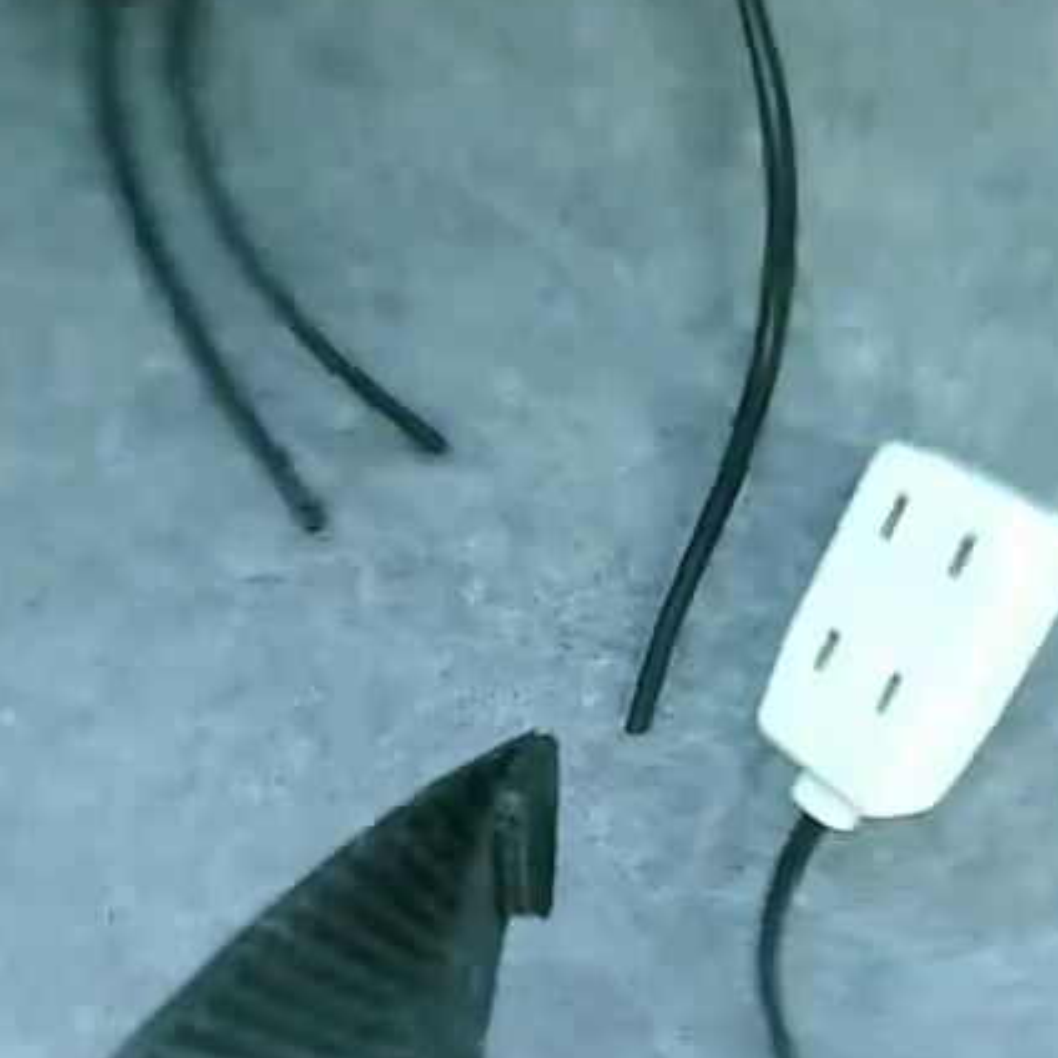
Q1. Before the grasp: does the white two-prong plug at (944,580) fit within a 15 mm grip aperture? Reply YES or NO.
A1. NO

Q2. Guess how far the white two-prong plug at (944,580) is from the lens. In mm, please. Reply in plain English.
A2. The distance from the camera to the white two-prong plug at (944,580) is 162 mm.

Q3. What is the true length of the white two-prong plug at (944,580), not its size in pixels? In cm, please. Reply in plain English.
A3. The maximum extent of the white two-prong plug at (944,580) is roughly 6.1 cm.

